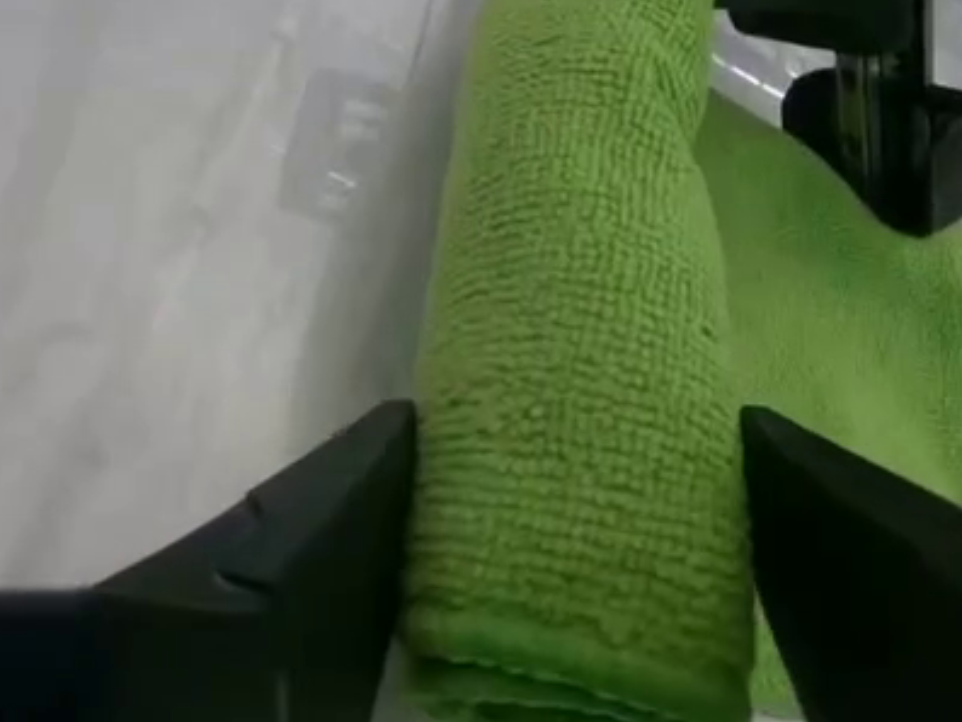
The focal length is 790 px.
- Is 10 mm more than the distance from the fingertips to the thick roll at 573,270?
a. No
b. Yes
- a. No
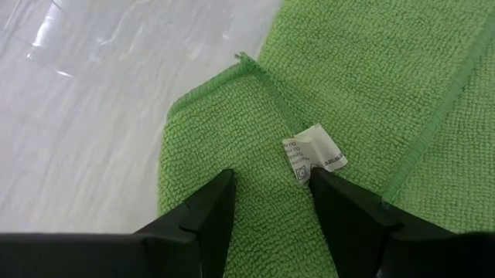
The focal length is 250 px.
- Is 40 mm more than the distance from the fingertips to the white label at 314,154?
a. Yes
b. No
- a. Yes
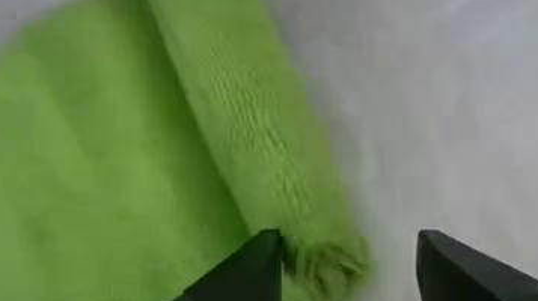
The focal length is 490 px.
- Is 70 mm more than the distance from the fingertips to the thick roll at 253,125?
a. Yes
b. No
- a. Yes
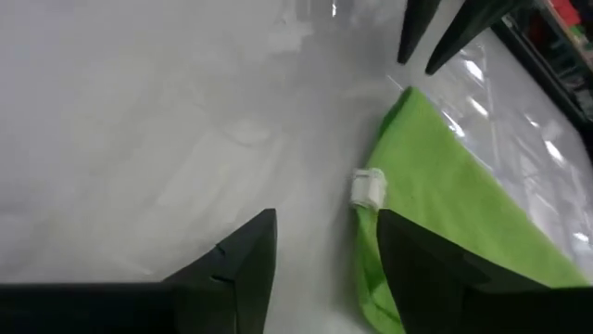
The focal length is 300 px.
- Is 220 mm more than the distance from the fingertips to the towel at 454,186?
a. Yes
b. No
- a. Yes
